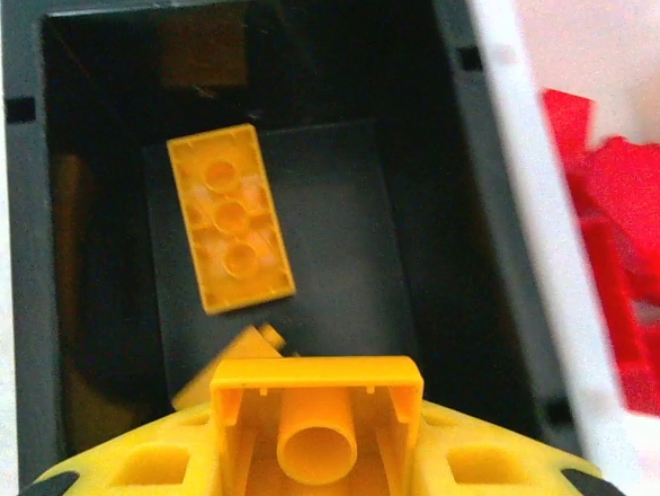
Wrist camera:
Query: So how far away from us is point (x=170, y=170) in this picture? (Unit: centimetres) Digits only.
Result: 17.4
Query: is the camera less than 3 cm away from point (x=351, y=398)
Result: No
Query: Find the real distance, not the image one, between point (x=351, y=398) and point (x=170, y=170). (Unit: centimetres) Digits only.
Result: 13.5
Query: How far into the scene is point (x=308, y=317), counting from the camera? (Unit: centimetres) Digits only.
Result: 17.2
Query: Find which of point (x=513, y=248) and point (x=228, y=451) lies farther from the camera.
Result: point (x=513, y=248)
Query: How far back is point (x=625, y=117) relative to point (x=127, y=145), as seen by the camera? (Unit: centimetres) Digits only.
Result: 4.1
